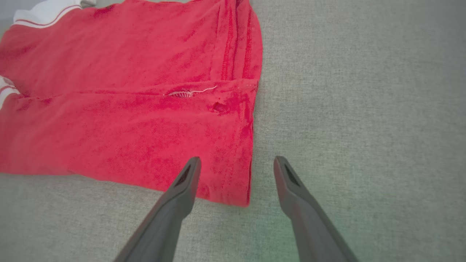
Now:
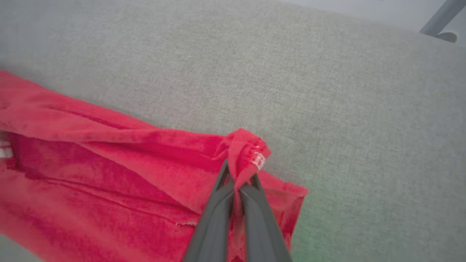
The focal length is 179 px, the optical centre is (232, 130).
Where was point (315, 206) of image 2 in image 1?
[271, 141]
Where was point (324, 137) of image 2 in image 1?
[271, 80]
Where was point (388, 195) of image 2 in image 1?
[340, 114]
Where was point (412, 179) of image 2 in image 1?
[363, 95]
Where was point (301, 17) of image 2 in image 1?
out of view
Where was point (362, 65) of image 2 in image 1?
[299, 10]
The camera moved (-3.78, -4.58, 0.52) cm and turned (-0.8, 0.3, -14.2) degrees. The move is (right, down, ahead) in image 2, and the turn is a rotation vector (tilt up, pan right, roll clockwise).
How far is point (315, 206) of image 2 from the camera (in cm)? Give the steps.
Match in image 1: (271, 141)
Lens distortion: small
With the camera's turn undone = (271, 141) rotated by (0.8, -0.3, 14.2) degrees = (266, 148)
Disparity in y = 148 − 206 = -58 px
Pixels from centre = 148 − 130 = 18 px
Depth = (focal length × move down − pixels from centre × move ahead) / disparity = (179 × (-4.58) − 18 × 0.52) / (-58) = (-819.82 − 9.36) / (-58) = -829.18 / (-58) = 14.3 cm
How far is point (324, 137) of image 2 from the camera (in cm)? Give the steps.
Match in image 1: (271, 80)
Lens distortion: small
With the camera's turn undone = (271, 80) rotated by (0.8, -0.3, 14.2) degrees = (282, 88)
Disparity in y = 88 − 137 = -49 px
Pixels from centre = 88 − 130 = -42 px
Depth = (focal length × move down − pixels from centre × move ahead) / disparity = (179 × (-4.58) − (-42) × 0.52) / (-49) = (-819.82 − (-21.84)) / (-49) = -797.98 / (-49) = 16.3 cm
